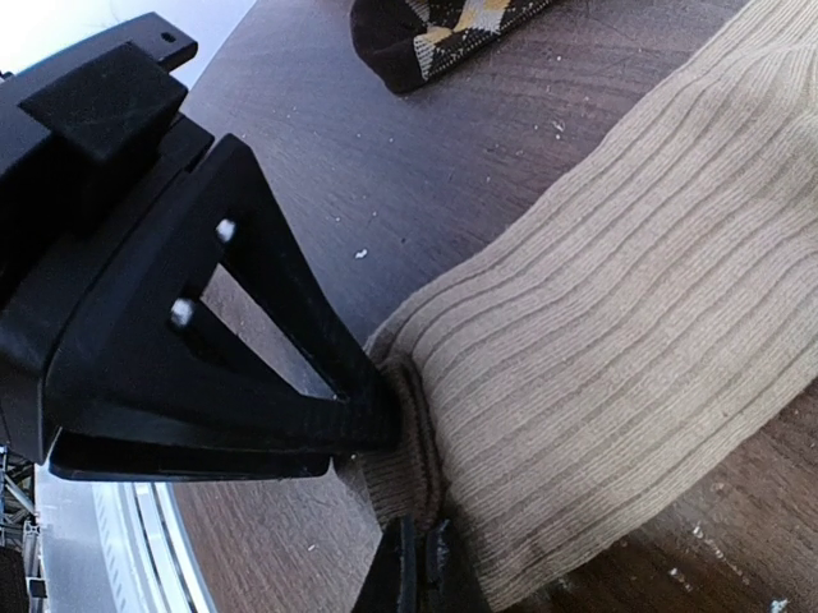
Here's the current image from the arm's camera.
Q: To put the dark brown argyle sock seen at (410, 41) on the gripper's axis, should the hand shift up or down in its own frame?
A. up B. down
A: A
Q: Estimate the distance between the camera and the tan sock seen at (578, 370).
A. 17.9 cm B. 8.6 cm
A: B
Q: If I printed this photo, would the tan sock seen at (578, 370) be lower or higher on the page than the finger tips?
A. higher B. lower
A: A
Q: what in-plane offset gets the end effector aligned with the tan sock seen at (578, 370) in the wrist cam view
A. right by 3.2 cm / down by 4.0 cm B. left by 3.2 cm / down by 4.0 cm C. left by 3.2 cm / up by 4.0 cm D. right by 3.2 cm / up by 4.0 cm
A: D
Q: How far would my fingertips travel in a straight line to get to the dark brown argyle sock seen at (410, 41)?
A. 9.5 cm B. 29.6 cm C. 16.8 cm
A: C
